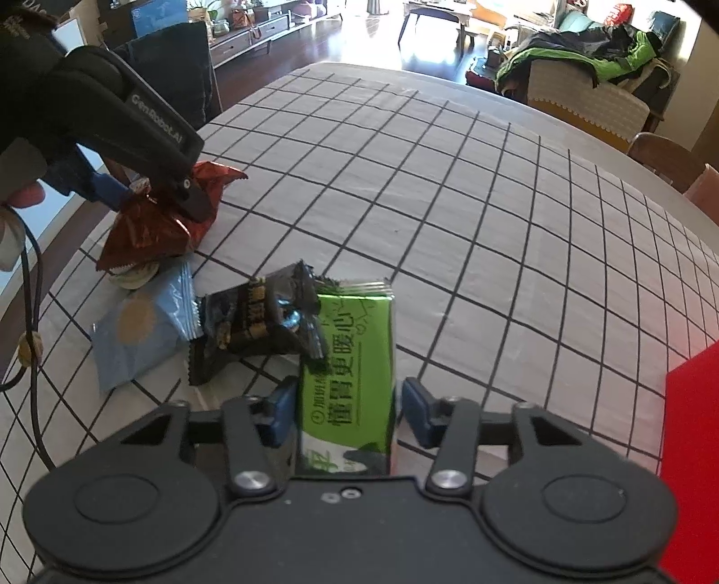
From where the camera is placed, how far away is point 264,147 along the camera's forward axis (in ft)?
0.90

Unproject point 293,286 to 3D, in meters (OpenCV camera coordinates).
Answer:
(-0.029, -0.009, 0.156)

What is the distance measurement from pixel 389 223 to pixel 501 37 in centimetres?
407.5

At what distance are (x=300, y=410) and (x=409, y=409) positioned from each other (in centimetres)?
4.5

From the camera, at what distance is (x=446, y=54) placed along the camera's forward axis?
2.47 meters

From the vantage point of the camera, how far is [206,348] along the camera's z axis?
0.516ft

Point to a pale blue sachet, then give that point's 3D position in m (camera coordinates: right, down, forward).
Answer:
(139, 333), at (-0.121, 0.015, 0.161)

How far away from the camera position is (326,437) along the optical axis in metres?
0.12

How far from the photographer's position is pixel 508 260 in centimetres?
21.4

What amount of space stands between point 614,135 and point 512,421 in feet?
6.45

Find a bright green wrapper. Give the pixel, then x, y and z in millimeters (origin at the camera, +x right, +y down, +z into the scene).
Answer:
(348, 369), at (-2, 26, 139)

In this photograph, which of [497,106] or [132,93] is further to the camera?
[497,106]

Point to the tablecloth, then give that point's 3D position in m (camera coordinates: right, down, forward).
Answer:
[450, 202], at (0.073, -0.079, 0.241)

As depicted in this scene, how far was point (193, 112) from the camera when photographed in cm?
79.4

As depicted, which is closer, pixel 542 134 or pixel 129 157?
pixel 129 157

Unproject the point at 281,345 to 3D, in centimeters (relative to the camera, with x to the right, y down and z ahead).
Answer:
(-3.3, 1.8, 15.0)

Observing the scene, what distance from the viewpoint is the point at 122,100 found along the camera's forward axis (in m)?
0.09

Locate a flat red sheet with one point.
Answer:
[692, 449]

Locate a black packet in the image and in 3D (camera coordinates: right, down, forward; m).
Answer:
(261,324), at (-0.042, 0.008, 0.147)

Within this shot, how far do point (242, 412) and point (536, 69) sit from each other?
73.42 inches

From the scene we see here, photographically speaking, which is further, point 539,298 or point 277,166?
point 277,166

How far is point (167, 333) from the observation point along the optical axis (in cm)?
16.0
